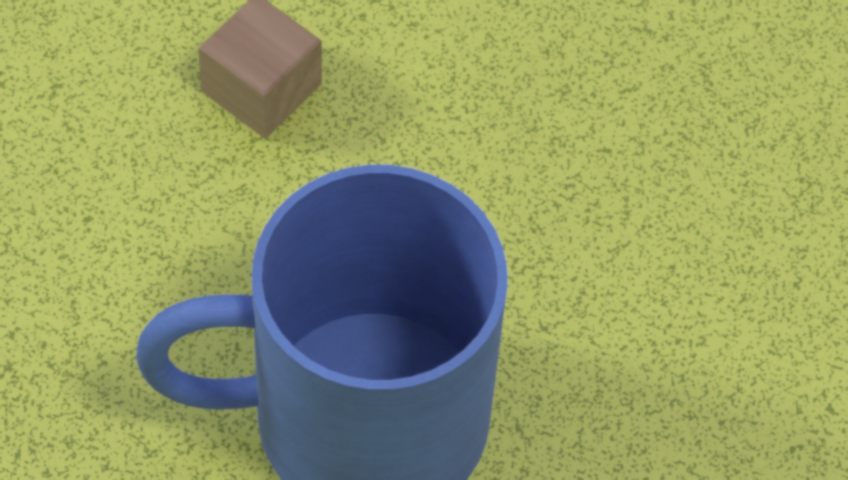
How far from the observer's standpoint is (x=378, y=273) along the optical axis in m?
0.91

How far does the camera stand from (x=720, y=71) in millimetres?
988

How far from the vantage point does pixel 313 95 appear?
977 millimetres

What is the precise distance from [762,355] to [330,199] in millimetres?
168

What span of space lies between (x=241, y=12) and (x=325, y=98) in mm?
44

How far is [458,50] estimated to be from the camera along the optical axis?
98.8 centimetres

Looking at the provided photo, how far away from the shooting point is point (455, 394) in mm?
836

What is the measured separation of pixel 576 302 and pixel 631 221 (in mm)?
37

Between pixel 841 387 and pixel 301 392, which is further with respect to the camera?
pixel 841 387

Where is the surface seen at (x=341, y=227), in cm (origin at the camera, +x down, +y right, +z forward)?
(-0.4, -2.6, 87.6)

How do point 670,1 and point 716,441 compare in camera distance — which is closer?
point 716,441

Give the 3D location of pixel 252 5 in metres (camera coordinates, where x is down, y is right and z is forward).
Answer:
(-0.080, -0.059, 0.959)

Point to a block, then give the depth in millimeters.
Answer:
(260,66), 947 millimeters

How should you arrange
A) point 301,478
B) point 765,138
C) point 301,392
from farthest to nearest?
point 765,138
point 301,478
point 301,392

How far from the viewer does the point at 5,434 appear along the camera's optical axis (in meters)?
0.91

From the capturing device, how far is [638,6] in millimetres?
1000

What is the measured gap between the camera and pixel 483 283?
866 millimetres

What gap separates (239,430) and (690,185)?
0.590 feet
